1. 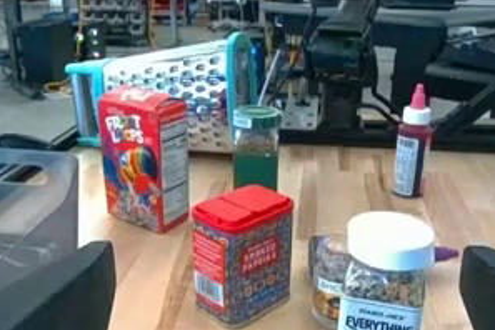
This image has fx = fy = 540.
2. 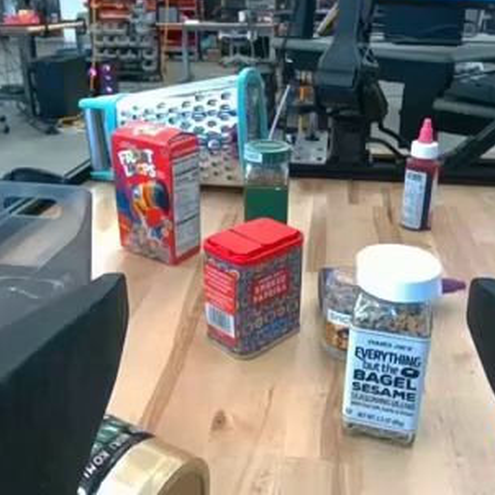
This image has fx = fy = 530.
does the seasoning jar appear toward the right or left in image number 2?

right

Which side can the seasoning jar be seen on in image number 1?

right

